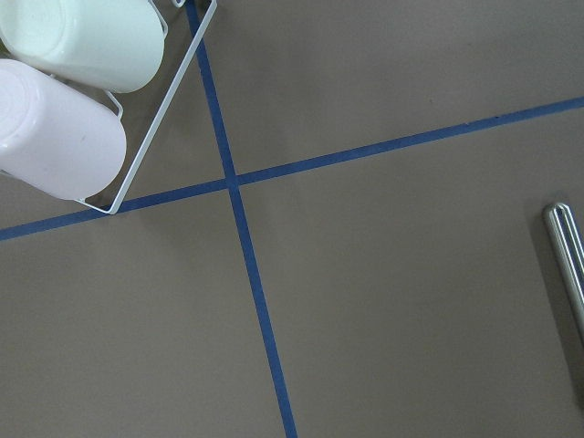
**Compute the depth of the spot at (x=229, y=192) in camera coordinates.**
39.4 cm.

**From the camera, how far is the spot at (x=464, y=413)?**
39.1 cm.

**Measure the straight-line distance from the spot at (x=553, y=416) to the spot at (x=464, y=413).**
8.6 cm.

